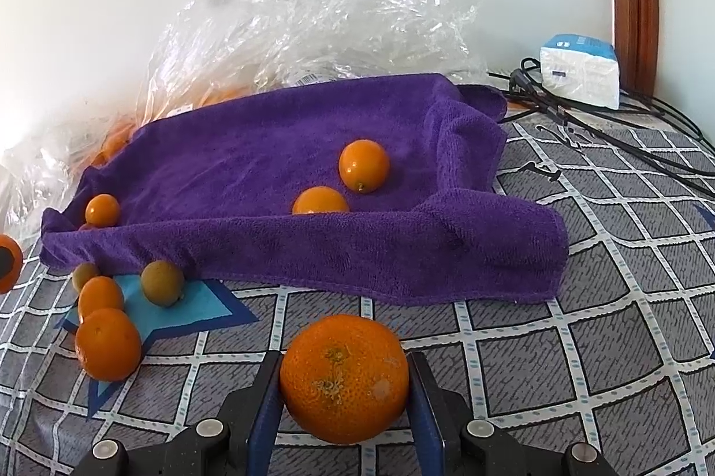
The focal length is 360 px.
Looking at this image, is the orange at column 345, row 368 narrow enough for a gripper whose fingers open to 1.6 centimeters?
[1] Yes
[2] No
2
The orange at column 345, row 368 is the target. Does the purple towel at column 208, row 183 need to go farther from the camera or closer to it to reach it? Choose one.
[1] closer
[2] farther
1
The purple towel at column 208, row 183 is the destination. Which way should the orange at column 345, row 368 be pushed: left or right?
[1] right
[2] left
2
Given the purple towel at column 208, row 183, is the orange at column 345, row 368 down or up from it in the picture?
[1] down
[2] up
1
